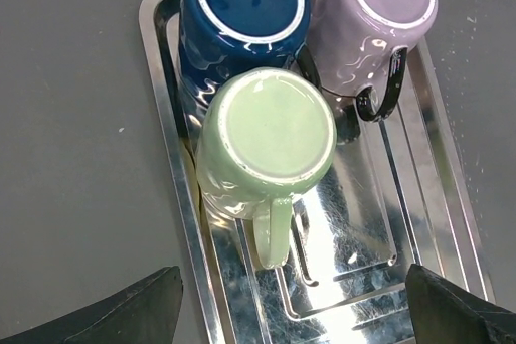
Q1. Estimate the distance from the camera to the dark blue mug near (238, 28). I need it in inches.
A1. 9.4 inches

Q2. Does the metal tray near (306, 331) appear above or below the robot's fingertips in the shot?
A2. below

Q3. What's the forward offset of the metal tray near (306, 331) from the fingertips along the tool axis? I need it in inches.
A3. 2.2 inches

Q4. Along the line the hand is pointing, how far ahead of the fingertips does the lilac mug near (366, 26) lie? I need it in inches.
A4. 7.8 inches

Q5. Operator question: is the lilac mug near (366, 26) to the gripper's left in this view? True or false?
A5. false

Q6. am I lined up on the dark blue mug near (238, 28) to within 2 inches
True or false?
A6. true

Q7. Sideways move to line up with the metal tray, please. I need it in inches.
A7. right: 0.5 inches

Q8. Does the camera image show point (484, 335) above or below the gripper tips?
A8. below

